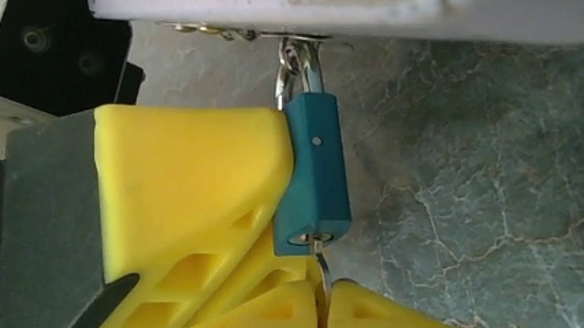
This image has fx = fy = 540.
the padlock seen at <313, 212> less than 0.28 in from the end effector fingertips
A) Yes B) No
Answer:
B
